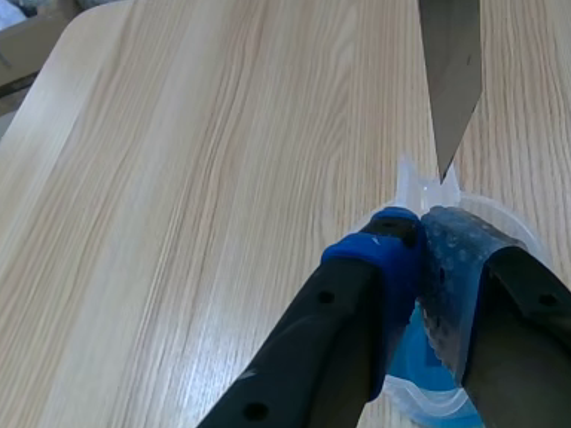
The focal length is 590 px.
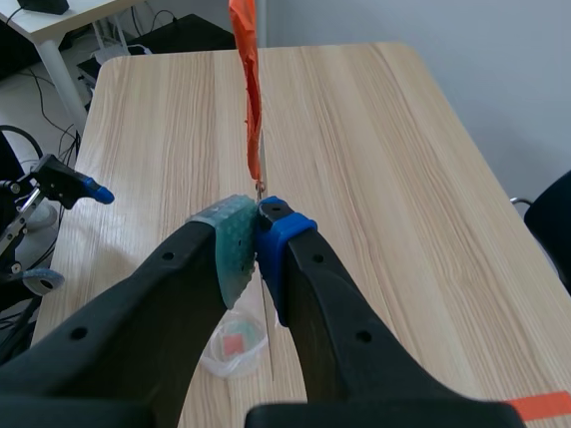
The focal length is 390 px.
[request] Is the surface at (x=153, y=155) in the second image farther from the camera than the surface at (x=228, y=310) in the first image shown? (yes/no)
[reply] yes
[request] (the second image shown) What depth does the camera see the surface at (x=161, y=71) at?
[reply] 70.0 centimeters
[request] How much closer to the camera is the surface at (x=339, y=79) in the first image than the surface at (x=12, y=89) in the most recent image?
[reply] 134.1 centimeters
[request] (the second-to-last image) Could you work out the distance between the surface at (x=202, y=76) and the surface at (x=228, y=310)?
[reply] 25.1 centimeters
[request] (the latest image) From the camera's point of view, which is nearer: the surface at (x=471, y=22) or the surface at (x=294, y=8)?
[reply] the surface at (x=471, y=22)
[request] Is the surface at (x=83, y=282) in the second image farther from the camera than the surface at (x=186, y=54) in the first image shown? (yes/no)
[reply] no
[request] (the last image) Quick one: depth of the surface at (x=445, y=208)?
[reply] 52.7 centimeters
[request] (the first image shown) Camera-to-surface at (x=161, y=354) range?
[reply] 36.5 centimeters
